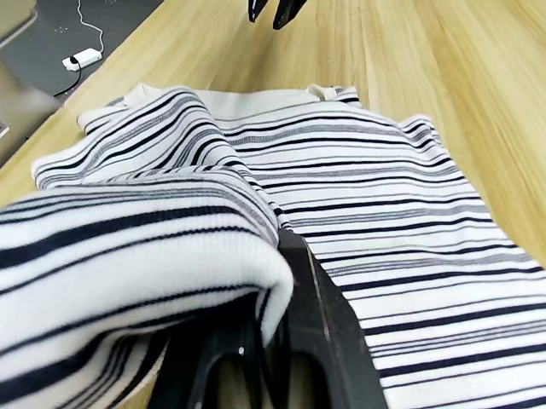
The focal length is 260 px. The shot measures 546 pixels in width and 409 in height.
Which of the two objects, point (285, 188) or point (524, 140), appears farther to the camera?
point (524, 140)

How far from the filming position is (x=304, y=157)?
175 millimetres

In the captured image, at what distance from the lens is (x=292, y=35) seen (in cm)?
30.6

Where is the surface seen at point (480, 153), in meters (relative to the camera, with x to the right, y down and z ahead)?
(0.173, -0.055, 0.216)

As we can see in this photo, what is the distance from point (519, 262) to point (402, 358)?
100 mm

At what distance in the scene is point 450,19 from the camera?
36.4 centimetres

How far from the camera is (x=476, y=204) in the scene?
17.5cm

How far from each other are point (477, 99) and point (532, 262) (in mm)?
191

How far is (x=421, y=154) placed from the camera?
7.47 inches

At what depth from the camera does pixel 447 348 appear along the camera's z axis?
12.7 centimetres

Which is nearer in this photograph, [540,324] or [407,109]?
[540,324]

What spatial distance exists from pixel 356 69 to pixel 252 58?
0.362ft

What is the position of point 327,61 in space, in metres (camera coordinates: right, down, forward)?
(0.058, -0.170, 0.280)

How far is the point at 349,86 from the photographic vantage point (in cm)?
25.8

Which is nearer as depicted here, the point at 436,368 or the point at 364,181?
the point at 436,368

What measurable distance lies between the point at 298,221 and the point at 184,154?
0.085 metres

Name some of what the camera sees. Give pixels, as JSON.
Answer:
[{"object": "white cable", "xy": [101, 32]}]

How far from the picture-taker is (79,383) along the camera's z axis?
0.174 ft
